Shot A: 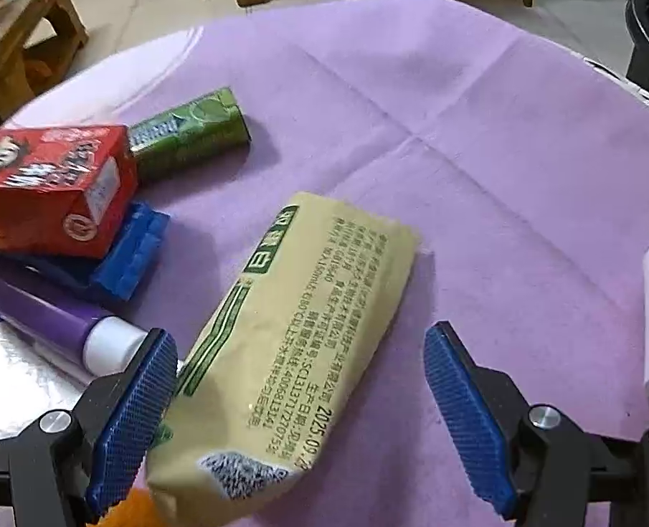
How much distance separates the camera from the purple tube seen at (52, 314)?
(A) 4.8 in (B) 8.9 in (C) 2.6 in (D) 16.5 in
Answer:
A
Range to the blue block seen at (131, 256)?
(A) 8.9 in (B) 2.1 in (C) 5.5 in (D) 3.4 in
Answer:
C
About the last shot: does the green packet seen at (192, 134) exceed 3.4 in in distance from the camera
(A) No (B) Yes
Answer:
B
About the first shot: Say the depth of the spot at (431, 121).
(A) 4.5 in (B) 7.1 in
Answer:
B
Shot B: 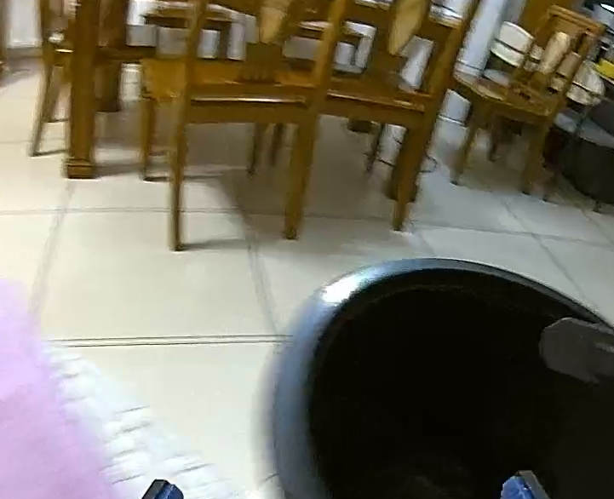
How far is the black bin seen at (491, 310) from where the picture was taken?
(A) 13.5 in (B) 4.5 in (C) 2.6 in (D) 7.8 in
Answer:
A
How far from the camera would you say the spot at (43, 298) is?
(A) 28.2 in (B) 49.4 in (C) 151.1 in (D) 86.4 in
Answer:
B
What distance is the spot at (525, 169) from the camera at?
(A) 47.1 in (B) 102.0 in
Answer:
B
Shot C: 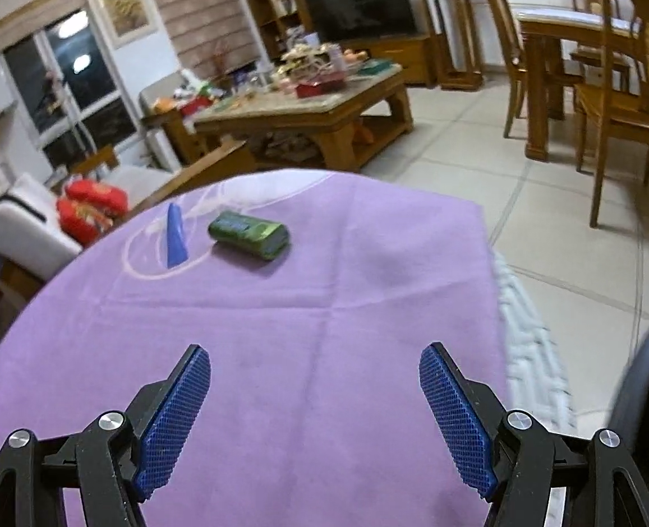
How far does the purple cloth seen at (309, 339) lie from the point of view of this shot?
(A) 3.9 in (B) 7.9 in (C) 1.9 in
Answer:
B
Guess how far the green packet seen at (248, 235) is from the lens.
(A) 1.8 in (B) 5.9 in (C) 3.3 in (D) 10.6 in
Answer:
D
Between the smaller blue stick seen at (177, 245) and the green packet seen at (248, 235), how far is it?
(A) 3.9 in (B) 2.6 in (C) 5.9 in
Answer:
A
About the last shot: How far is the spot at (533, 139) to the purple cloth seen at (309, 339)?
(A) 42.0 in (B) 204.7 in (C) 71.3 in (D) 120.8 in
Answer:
C
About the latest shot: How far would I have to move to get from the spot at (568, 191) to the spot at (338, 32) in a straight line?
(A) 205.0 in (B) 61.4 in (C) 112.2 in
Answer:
C
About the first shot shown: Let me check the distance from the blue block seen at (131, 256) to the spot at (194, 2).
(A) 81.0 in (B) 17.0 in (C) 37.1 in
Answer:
A
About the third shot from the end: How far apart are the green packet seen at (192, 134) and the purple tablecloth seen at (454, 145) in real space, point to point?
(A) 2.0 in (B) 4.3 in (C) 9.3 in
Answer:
B
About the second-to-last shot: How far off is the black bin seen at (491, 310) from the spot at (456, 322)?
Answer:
1.1 in
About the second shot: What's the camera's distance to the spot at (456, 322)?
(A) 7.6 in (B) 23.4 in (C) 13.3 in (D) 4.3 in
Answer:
C
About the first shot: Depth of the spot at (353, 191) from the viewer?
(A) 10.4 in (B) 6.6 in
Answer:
B
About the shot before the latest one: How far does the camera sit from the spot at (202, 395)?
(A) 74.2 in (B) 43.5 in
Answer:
B
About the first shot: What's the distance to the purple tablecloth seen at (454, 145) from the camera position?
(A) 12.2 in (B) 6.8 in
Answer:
B
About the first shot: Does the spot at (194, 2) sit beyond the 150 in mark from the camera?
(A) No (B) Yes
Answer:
A
